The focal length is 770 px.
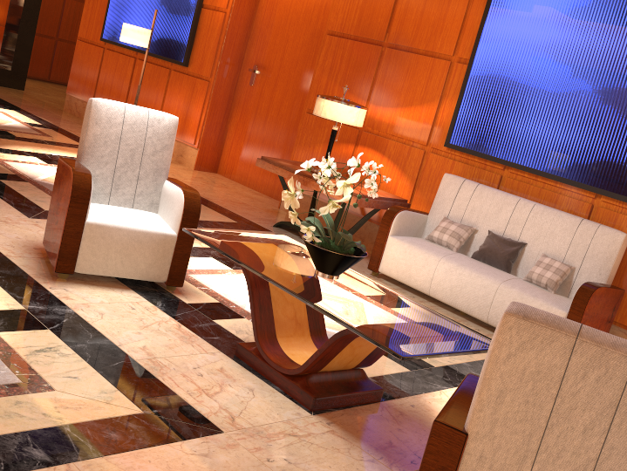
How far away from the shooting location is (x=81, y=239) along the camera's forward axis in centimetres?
417

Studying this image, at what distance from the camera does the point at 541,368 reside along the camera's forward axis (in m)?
2.04

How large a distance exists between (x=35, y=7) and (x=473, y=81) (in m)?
8.29

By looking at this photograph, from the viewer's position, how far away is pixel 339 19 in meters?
7.55

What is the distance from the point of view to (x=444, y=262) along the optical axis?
5774mm

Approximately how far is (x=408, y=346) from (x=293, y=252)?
1206mm

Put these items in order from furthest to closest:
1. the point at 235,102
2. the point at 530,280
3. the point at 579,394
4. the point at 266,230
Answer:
1. the point at 235,102
2. the point at 266,230
3. the point at 530,280
4. the point at 579,394

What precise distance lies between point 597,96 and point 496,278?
1569 mm

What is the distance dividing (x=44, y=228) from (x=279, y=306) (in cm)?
204

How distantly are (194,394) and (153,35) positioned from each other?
7215 millimetres

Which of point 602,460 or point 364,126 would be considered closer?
point 602,460

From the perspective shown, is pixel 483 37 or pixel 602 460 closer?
pixel 602 460

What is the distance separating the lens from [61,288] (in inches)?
161

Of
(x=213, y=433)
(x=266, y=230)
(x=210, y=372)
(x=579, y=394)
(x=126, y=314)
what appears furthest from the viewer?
(x=266, y=230)

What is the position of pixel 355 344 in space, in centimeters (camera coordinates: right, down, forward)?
(19, 49, 349)

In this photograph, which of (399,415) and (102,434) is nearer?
(102,434)

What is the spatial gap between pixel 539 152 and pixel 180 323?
3327 millimetres

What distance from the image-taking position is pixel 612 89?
563 centimetres

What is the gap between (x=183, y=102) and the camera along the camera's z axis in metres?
9.20

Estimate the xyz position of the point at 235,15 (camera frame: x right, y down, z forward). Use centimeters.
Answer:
(-90, -251, 877)

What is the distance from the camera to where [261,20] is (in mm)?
8873

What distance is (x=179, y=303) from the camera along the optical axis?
436 centimetres

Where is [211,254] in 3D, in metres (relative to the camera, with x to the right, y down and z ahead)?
(-0.74, 0.13, 5.58)
